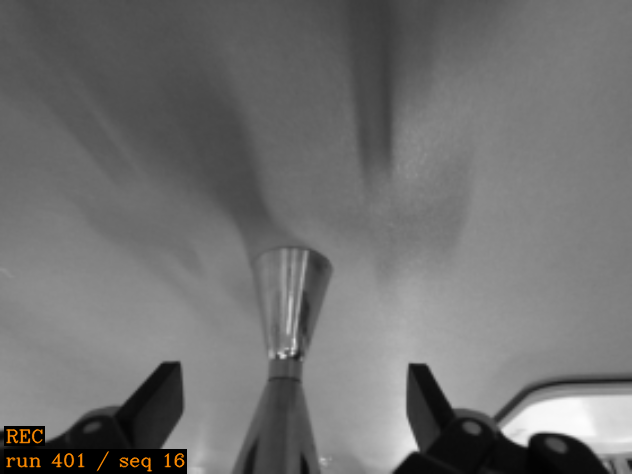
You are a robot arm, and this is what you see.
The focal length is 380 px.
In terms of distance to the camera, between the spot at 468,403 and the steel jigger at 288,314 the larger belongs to the spot at 468,403.
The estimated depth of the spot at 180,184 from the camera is 14.5 centimetres.
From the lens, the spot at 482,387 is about 34.2 centimetres away.
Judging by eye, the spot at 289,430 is 13.4 centimetres from the camera.
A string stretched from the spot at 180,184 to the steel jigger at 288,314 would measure 7.1 centimetres.
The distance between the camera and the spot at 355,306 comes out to 22.0 centimetres.
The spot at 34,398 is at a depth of 38.3 centimetres.
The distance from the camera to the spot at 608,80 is 11.0 centimetres.
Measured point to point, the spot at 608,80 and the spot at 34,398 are 50.5 centimetres apart.
